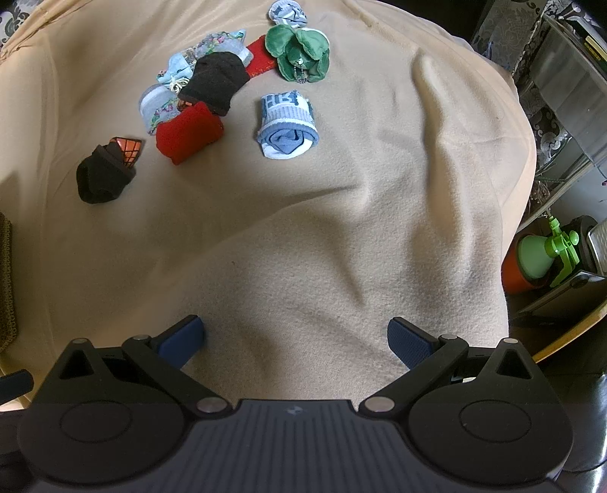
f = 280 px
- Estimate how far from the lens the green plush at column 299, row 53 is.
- The green plush at column 299, row 53 sits about 250 millimetres away.
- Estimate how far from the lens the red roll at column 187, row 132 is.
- The red roll at column 187, row 132 sits about 230 millimetres away.
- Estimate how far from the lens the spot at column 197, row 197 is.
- The spot at column 197, row 197 sits about 255 millimetres away.
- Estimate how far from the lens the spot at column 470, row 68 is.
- The spot at column 470, row 68 sits about 327 millimetres away.
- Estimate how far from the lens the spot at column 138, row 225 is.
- The spot at column 138, row 225 sits about 253 millimetres away.
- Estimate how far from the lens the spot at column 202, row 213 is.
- The spot at column 202, row 213 sits about 249 millimetres away.
